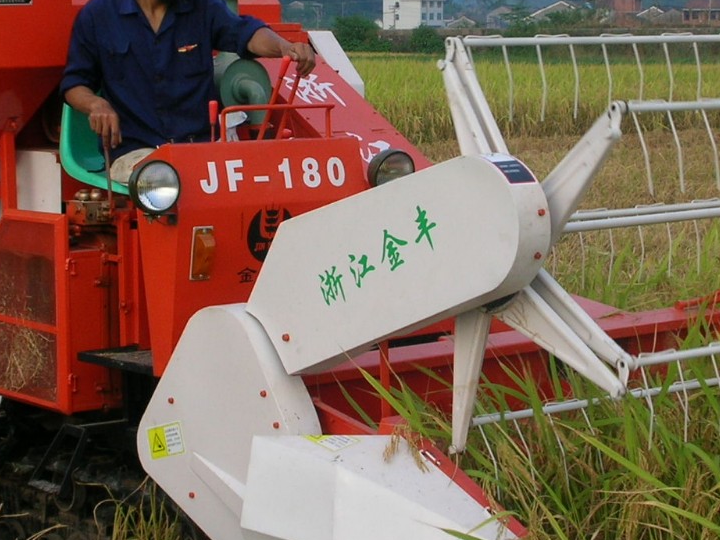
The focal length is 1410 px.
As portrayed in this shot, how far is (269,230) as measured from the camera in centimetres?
398

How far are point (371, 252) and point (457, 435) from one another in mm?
440

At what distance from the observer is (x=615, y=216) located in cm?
305

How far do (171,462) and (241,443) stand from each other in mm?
335

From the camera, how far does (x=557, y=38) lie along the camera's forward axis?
11.4 ft

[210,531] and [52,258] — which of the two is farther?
[52,258]

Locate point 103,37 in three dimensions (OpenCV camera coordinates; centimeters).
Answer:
(-81, -73, 439)

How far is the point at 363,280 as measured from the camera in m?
3.17

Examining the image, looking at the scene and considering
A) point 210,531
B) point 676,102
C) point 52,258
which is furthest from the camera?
point 52,258

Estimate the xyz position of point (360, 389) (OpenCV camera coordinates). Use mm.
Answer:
(1, 319, 3832)

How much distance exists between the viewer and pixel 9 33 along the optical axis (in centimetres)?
440

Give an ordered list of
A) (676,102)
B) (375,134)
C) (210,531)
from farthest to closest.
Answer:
1. (375,134)
2. (210,531)
3. (676,102)

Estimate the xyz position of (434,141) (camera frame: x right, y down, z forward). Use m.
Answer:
(0.80, -1.38, 15.06)

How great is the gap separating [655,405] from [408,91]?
1254 cm

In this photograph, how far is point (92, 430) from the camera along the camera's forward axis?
14.3 ft

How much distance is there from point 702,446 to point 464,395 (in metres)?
0.67

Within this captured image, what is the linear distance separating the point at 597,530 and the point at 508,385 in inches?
31.4

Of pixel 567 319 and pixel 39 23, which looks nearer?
pixel 567 319

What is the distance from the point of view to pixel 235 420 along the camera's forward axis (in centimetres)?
349

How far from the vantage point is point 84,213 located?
14.1 ft

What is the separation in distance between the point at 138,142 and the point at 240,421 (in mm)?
1337

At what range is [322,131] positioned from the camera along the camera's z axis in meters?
4.95
